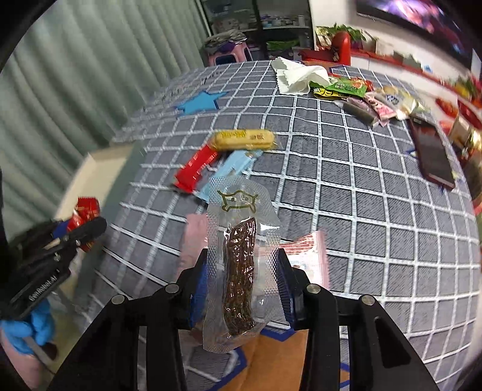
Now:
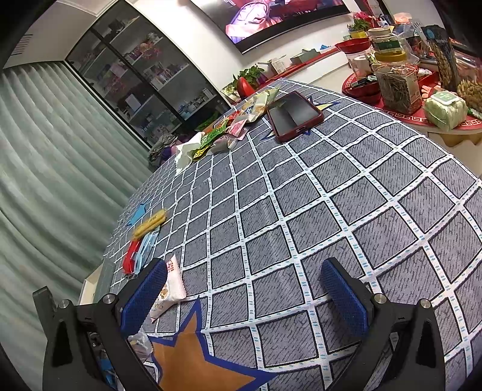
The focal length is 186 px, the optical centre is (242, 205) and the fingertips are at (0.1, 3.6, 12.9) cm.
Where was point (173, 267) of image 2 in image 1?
[314, 246]
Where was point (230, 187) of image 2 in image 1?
[376, 178]
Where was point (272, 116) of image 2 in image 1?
[416, 134]
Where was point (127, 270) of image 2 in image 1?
[187, 187]
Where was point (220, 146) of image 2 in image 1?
[357, 111]
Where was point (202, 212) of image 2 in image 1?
[343, 185]
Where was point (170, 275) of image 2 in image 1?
[309, 255]
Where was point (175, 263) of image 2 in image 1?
[315, 240]
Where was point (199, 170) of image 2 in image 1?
[325, 116]
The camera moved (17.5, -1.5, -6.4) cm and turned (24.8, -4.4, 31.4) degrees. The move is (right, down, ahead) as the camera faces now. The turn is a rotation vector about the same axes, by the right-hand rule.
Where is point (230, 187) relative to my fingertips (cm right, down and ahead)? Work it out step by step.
Match in image 1: (376, 178)
Lens distortion: too large to triangulate
Depth by eye ~ 24.9 cm
Right of the camera = (x - centre x) * depth / focal length = (230 - 242) * 24.9 / 186 = -1.6 cm
Down from the camera = (y - centre y) * depth / focal length = (187 - 205) * 24.9 / 186 = -2.4 cm
From the fingertips = (right, down, depth) - fingertips = (-1.6, -2.4, 24.9) - (0.1, 3.6, 12.9) = (-1.7, -6.0, 12.0) cm
Between the fingers? no
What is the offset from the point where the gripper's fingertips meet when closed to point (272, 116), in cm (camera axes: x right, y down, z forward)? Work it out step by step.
Match in image 1: (416, 134)
Lens distortion: too large to triangulate
Depth by eye ~ 29.6 cm
Right of the camera ~ 5.2 cm
Down from the camera ~ -15.6 cm
From the fingertips = (right, down, depth) - fingertips = (5.2, -15.6, 29.6) - (0.1, 3.6, 12.9) = (5.1, -19.2, 16.7) cm
Between the fingers? no
